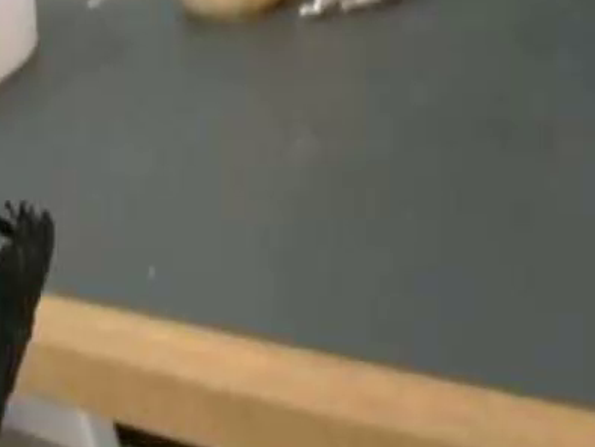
Which lies at a shorter distance from the camera: the spot at (57, 262) or the spot at (583, 358)? The spot at (583, 358)
How far does the camera sit from the spot at (387, 237), in inches? 10.9 in
From where the camera is, is the spot at (235, 228) the more distant one compared to the spot at (115, 363)? True or false? True
How far away from the viewer does the spot at (396, 327) sit, in inches? 9.3 in
Estimate the distance from the camera to the spot at (312, 375). (in inches) 8.9 in
